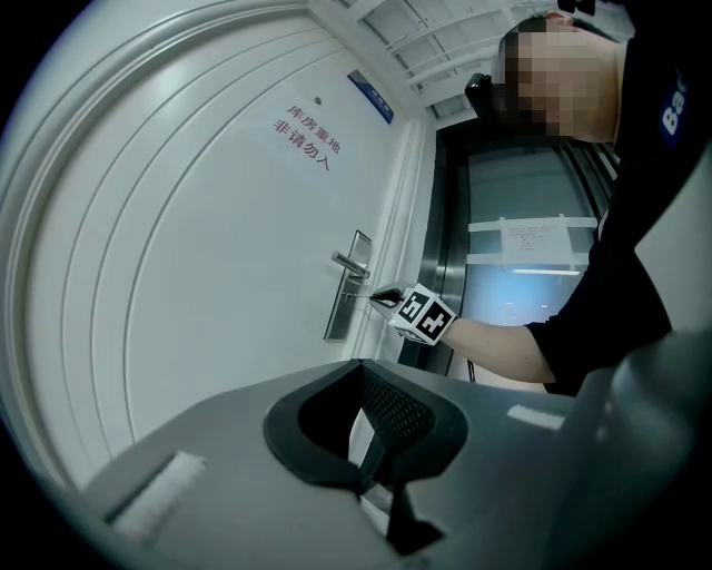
Pixel 413,269 is how far from the camera?
A: 68.0 centimetres
B: 45.2 centimetres
A

Which is nearest the camera out of the lock plate @ 345,301 and pixel 421,202?
A: pixel 421,202
B: the lock plate @ 345,301
B

Which of pixel 368,131 and pixel 438,349 is at the front, depth-wise?
A: pixel 438,349
B: pixel 368,131
B

How far does the camera sit from pixel 488,352?
A: 11.8 centimetres
B: 92.6 centimetres
C: 23.5 centimetres
D: 46.6 centimetres
C

Find the depth of pixel 299,314.
A: 37.9 centimetres
B: 59.4 centimetres
C: 24.2 centimetres
D: 93.1 centimetres
A

